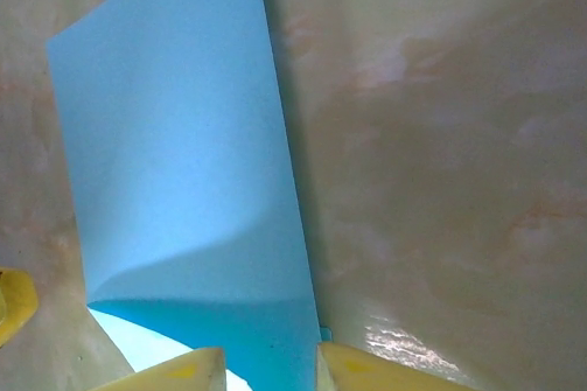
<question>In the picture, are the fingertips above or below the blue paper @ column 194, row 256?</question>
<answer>Below</answer>
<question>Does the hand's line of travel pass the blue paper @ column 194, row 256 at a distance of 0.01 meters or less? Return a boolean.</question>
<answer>False</answer>
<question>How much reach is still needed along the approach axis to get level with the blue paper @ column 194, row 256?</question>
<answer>About 1.8 inches</answer>
